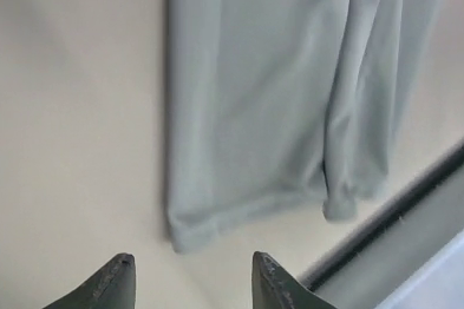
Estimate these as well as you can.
Input: you're the gripper. is the shirt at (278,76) less than 24 cm from your fingertips? Yes or no?
Output: yes
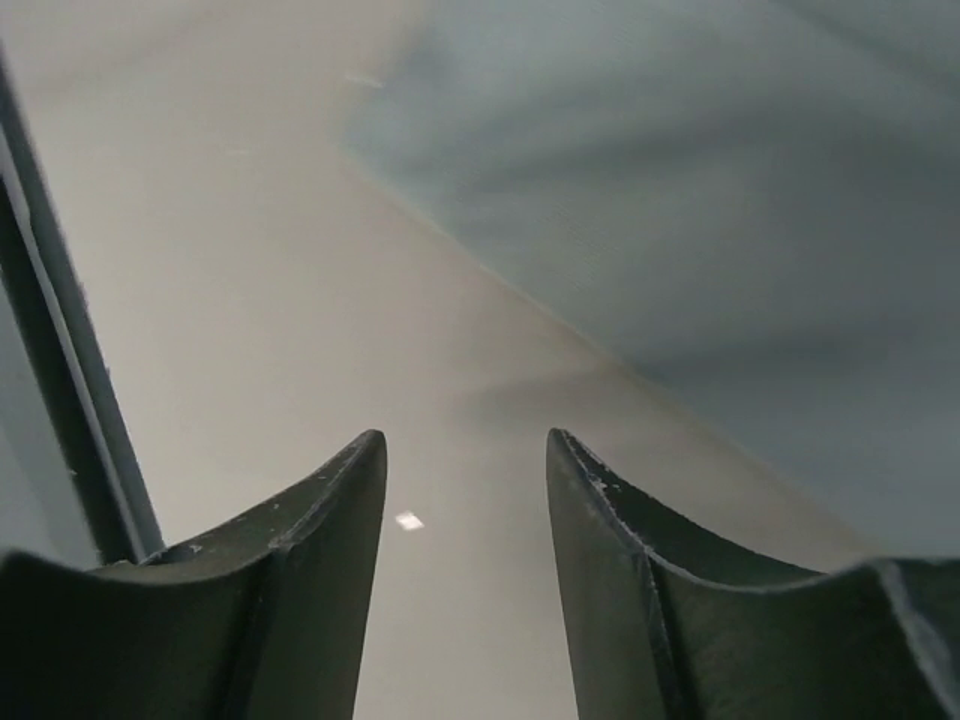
Input: you're the gripper. is the shirt at (720,225) less than 7 cm from your fingertips? Yes or no?
Output: no
